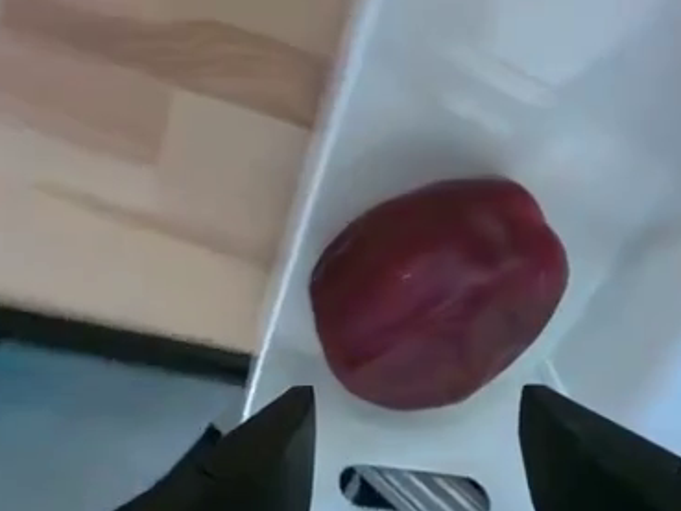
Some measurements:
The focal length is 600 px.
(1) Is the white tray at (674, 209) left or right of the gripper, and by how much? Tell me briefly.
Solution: 0.096 meters to the right, roughly.
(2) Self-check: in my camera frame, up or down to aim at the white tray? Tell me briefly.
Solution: I'd say up.
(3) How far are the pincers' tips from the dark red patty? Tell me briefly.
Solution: Around 0.073 meters, I'd say.
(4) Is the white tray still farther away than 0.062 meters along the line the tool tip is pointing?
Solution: Yes
